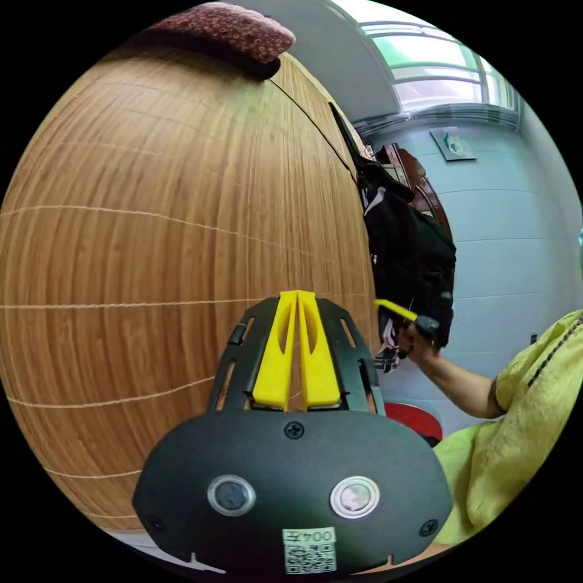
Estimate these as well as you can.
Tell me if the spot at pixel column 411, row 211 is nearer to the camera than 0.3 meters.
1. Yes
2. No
2
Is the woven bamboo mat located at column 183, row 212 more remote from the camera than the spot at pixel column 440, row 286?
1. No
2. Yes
1
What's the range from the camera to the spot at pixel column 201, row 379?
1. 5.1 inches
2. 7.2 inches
1
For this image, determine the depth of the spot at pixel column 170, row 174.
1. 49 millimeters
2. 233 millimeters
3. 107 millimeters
3
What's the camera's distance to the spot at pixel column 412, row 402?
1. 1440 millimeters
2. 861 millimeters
1
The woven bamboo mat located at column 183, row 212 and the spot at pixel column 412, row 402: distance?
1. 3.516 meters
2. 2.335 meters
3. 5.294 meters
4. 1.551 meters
2
